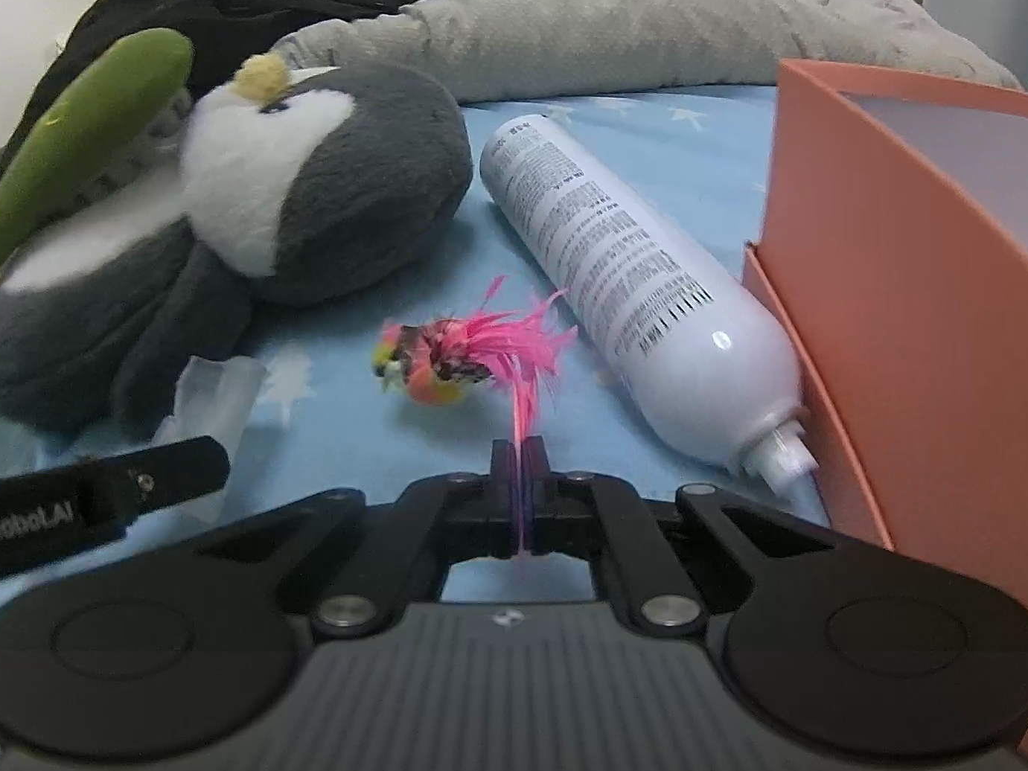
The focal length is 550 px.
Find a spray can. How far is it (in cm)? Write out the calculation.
Position in the image: (621, 276)
Opposite edges: (593, 346), (715, 257)
Apparent size = sqrt((715 - 593)**2 + (346 - 257)**2) = 151 px
True size ~ 5.6 cm
Distance from the camera = focal length * true size / apparent size = 550 * 5.6 / 151 = 20.4 cm
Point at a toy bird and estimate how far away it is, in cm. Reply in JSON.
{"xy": [441, 362], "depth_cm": 15.9}
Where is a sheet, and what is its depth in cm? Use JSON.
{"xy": [650, 105], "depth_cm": 40.7}
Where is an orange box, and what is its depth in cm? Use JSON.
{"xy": [912, 276], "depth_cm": 11.3}
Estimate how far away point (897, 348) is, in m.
0.12
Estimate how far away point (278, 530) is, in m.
0.08
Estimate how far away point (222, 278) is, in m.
0.22
